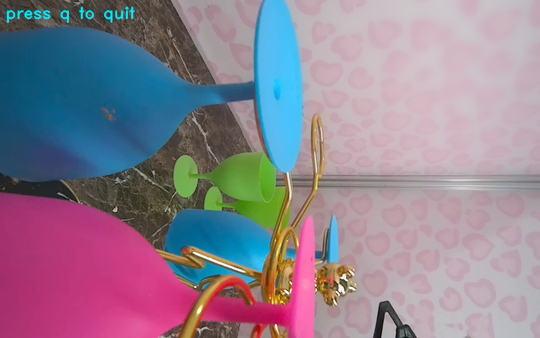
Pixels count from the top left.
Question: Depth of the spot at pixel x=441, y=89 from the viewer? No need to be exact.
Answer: 654 mm

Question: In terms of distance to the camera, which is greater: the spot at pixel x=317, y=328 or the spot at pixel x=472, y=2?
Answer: the spot at pixel x=317, y=328

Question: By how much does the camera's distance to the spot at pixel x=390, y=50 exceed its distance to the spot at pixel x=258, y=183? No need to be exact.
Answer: 114 mm

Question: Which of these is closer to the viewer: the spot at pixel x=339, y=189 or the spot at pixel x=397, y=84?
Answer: the spot at pixel x=397, y=84

